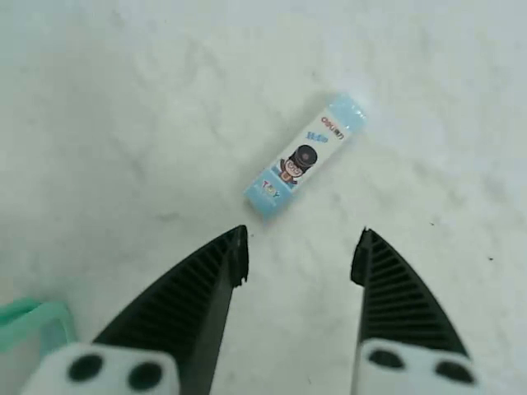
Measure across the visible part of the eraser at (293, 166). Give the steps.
Physical size ≈ 6.9 cm
Opposite edges: (254, 207), (355, 103)
Size in pixels = √((355 − 254)² + (207 − 103)²) = 145 px
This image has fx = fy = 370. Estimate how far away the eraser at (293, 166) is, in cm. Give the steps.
Depth = focal length × physical size ÷ size in pixels = 370 × 6.9 ÷ 145 = 17.6 cm
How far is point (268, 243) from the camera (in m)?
0.191
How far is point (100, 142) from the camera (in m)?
0.199
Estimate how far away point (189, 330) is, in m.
0.090
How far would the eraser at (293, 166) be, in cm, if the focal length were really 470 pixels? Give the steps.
Depth = focal length × physical size ÷ size in pixels = 470 × 6.9 ÷ 145 = 22.4 cm
